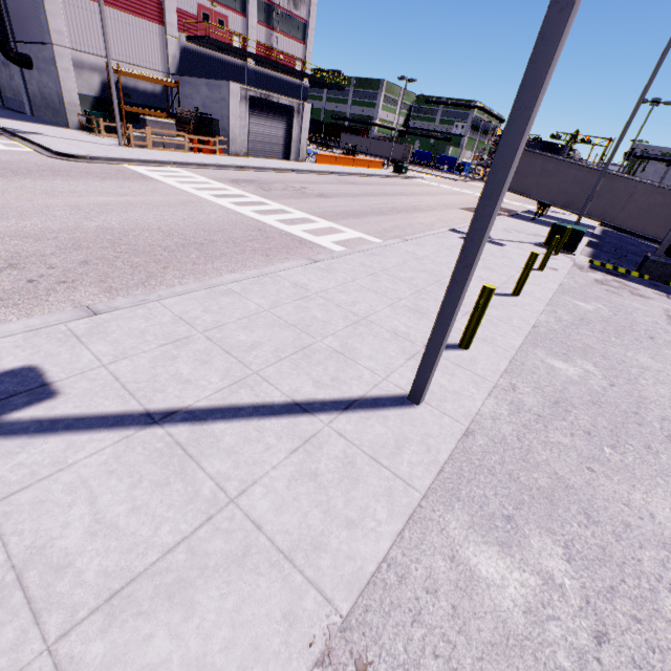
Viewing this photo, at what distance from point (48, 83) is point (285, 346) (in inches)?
1348

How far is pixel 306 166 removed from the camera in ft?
101

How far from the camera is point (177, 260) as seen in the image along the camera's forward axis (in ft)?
26.0

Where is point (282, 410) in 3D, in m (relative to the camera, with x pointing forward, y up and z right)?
(3.95, -0.88, -0.62)

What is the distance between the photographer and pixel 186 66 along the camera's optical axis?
95.0 feet

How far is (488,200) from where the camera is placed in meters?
3.17

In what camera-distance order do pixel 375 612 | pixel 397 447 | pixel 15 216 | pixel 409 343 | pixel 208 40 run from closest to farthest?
pixel 375 612
pixel 397 447
pixel 409 343
pixel 15 216
pixel 208 40

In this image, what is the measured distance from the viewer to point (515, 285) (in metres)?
8.84

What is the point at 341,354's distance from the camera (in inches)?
203

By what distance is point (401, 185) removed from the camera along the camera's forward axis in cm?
3288

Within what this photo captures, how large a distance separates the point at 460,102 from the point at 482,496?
98.2 m

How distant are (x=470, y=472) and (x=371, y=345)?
7.91ft

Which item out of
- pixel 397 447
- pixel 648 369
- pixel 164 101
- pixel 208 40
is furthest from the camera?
pixel 164 101

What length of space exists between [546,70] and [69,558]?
5100mm

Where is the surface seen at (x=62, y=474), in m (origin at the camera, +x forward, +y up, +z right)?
(2.88, -1.19, -2.35)

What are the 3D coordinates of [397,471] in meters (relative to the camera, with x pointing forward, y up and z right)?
(3.48, -1.41, 0.65)

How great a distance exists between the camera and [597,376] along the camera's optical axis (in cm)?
619

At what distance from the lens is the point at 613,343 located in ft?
25.1

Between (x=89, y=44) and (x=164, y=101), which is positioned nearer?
(x=89, y=44)

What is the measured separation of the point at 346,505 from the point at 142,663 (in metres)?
1.69

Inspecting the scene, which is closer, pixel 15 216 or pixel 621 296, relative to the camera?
pixel 15 216

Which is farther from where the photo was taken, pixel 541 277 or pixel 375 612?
pixel 541 277

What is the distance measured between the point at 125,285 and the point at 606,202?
26687 mm
